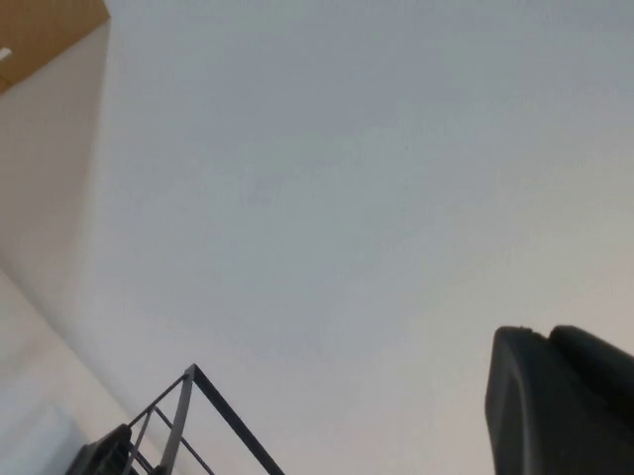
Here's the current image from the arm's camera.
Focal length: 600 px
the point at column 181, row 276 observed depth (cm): 65.6
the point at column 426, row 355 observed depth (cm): 66.6
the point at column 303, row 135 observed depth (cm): 60.6
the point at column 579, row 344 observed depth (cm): 10.5
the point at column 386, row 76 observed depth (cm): 58.6
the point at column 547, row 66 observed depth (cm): 57.6
